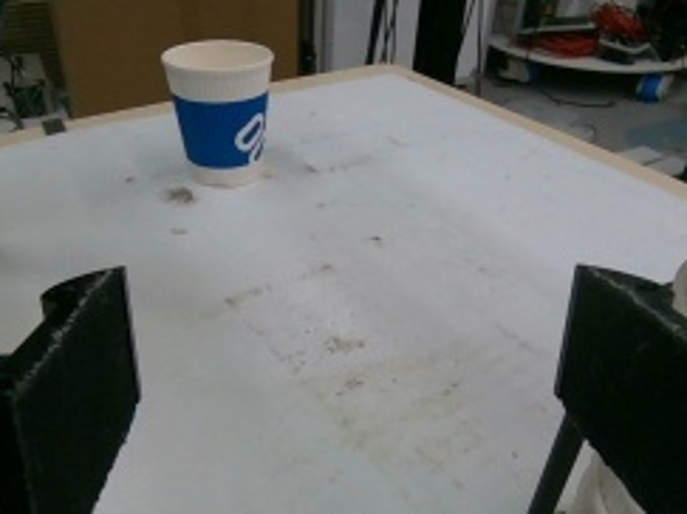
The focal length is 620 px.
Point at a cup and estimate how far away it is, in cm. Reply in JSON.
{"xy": [213, 80], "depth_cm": 42.5}
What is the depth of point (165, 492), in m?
0.259
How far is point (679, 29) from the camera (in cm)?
293.4
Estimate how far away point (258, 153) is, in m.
0.486
